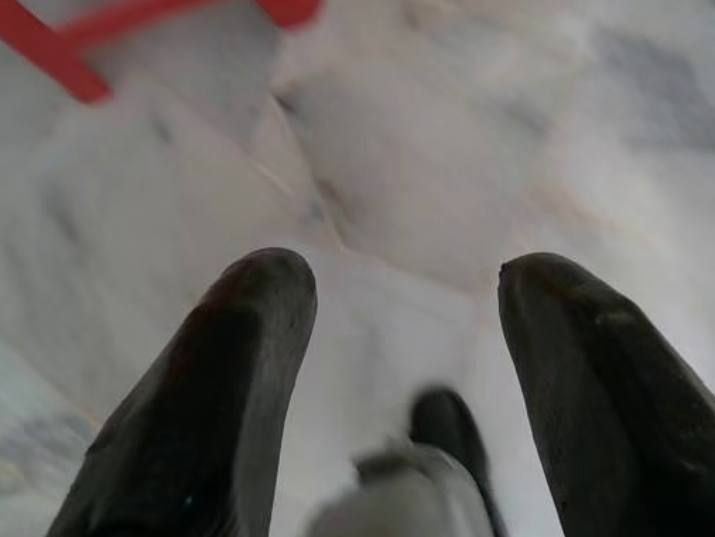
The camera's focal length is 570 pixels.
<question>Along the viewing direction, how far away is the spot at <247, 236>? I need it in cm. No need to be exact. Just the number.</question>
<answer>70</answer>
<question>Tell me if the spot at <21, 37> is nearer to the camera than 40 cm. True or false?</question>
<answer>False</answer>
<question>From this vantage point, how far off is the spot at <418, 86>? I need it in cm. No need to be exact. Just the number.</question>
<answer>68</answer>
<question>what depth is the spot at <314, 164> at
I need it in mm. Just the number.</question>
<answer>693</answer>
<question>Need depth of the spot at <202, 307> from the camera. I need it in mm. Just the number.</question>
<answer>79</answer>
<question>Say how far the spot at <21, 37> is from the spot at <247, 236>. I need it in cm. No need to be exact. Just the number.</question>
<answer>32</answer>
